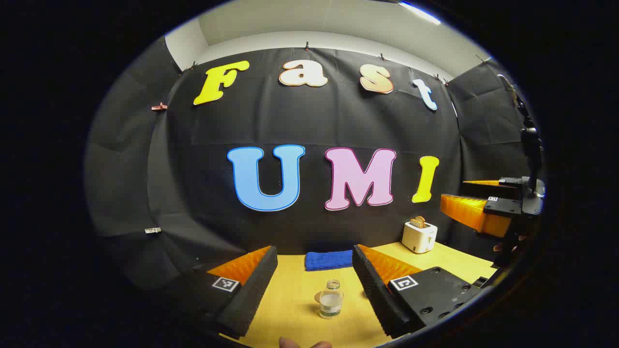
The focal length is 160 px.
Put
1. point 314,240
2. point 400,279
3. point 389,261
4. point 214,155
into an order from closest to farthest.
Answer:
1. point 400,279
2. point 389,261
3. point 214,155
4. point 314,240

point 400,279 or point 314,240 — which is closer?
point 400,279

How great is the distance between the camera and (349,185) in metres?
0.657

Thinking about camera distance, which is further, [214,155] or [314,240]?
[314,240]

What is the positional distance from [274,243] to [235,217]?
23.8 centimetres

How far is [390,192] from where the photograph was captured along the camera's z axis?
0.684 meters

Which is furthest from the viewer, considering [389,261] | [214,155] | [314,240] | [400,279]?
[314,240]

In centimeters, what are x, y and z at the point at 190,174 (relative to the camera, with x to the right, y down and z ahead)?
(-57.9, -1.0, 59.8)

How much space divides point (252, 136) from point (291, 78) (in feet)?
1.283

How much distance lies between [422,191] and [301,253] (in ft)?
2.514

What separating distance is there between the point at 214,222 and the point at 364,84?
110.0cm

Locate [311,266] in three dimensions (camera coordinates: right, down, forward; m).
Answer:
(0.010, 0.488, 0.624)

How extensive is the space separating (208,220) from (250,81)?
82.1cm

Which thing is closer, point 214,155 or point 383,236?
point 214,155

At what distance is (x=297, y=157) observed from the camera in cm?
62.8

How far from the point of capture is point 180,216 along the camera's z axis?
57.7 centimetres

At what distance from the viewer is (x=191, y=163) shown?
59.5 centimetres

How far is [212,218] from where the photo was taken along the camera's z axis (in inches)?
24.66

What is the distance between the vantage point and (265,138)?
618 millimetres

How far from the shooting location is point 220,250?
634 millimetres

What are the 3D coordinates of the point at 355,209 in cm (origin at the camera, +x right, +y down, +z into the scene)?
(21.5, 17.3, 67.7)

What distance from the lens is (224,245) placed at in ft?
2.113

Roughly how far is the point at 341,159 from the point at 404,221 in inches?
21.50
